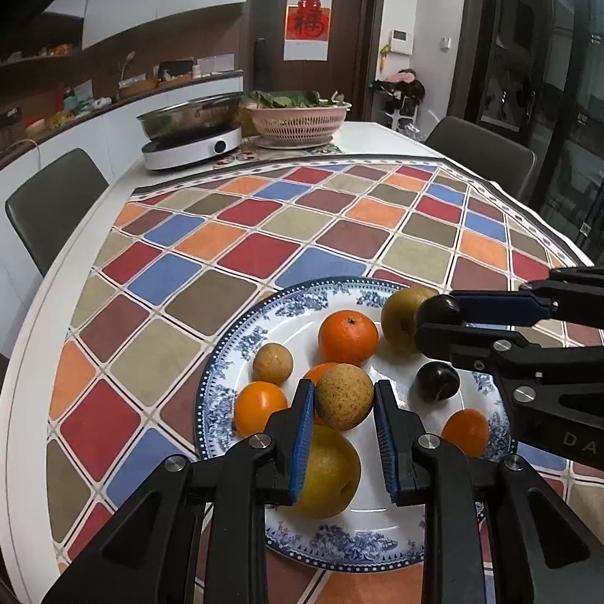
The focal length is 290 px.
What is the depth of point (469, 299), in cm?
13.9
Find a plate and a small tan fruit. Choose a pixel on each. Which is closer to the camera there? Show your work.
Plate: at (376, 535), depth ≈ 11.9 cm
Small tan fruit: at (273, 361), depth ≈ 17.3 cm
Compare the depths: 11.9 < 17.3
Closer: plate
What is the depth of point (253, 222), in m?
0.33
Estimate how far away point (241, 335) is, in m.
0.20
